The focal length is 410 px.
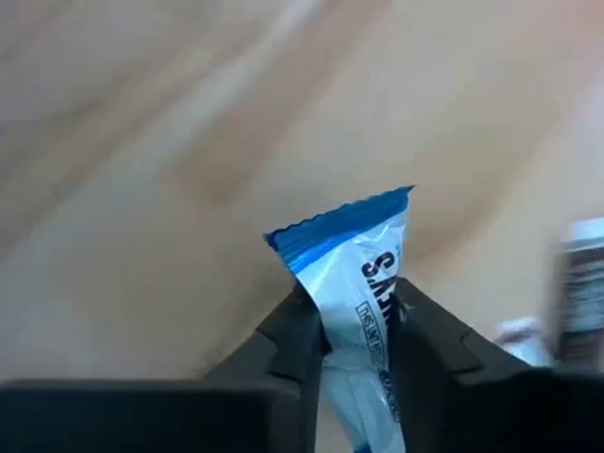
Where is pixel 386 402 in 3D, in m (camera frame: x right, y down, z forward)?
(0.020, 0.042, 0.097)

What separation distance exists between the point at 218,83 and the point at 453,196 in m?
0.081

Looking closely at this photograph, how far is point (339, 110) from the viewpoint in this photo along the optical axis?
0.351ft

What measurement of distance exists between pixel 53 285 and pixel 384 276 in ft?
0.241

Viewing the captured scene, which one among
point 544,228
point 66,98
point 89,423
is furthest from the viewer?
point 544,228

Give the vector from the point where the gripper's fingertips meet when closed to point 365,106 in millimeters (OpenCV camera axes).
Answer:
(4, -52, 1)

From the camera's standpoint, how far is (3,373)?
3.60 inches

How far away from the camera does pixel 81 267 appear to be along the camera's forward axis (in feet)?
0.303

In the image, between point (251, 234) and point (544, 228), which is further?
point (544, 228)

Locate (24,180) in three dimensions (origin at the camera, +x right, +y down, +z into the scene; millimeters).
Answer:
(-56, -9, 84)

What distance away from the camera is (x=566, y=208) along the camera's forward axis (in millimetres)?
154

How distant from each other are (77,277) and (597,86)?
0.178m

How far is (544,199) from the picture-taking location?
148 millimetres

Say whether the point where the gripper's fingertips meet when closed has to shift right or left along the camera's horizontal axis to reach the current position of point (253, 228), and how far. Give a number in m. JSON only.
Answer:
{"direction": "left", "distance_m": 0.026}

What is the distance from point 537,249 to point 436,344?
108 mm

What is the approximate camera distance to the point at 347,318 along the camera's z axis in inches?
3.54

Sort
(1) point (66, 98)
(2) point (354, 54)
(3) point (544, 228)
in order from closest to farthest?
(1) point (66, 98)
(2) point (354, 54)
(3) point (544, 228)

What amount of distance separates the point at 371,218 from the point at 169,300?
0.054 metres

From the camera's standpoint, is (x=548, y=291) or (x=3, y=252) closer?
(x=3, y=252)

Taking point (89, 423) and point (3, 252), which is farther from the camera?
point (3, 252)

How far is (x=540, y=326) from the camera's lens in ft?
0.548

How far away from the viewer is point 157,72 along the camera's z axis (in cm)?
8.9

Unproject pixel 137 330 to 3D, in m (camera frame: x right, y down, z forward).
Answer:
(-0.040, 0.026, 0.101)

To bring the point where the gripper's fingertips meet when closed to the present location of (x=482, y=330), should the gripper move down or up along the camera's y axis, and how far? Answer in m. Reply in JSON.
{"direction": "down", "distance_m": 0.020}

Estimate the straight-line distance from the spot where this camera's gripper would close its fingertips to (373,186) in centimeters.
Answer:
3.3

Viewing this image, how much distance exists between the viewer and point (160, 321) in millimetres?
103

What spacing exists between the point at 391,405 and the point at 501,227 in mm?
80
